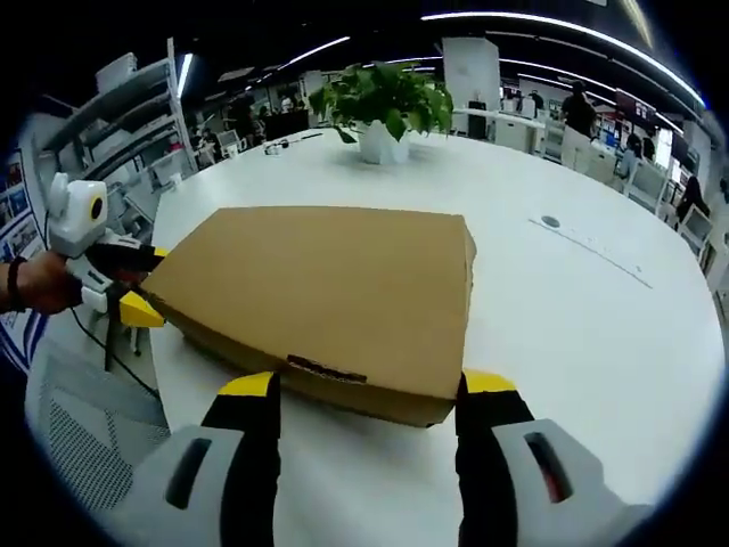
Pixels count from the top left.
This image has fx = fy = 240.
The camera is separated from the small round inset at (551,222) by 13.1 in.
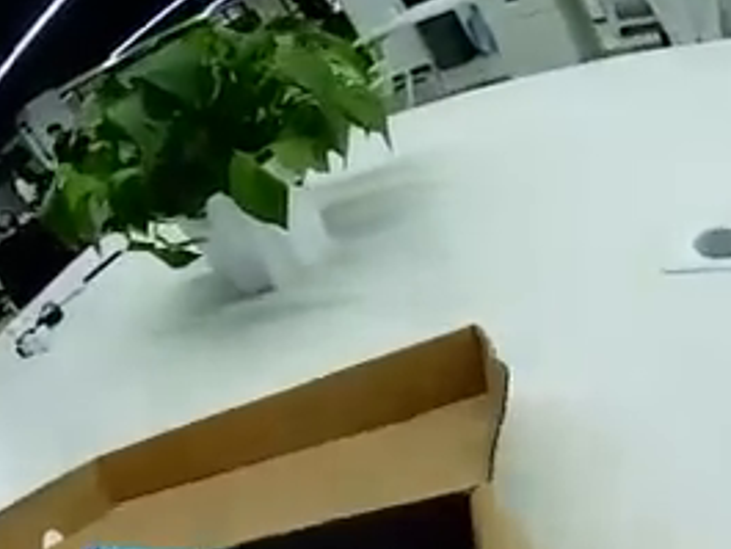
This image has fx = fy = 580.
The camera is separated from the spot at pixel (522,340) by 14.7 in.
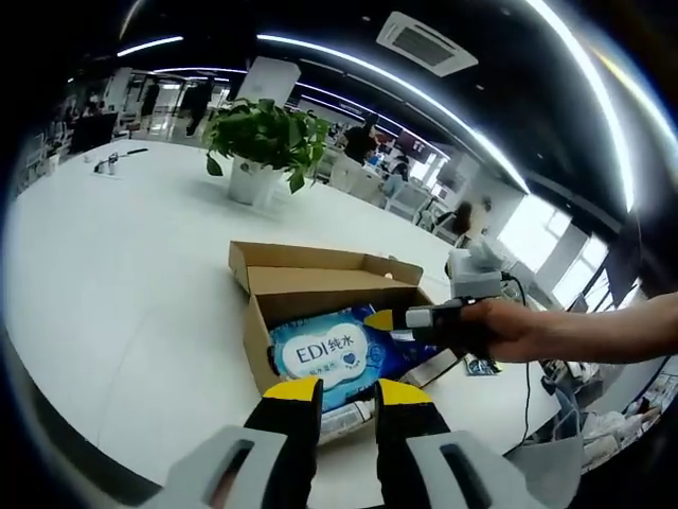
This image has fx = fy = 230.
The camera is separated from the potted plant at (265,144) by 16.1 in.
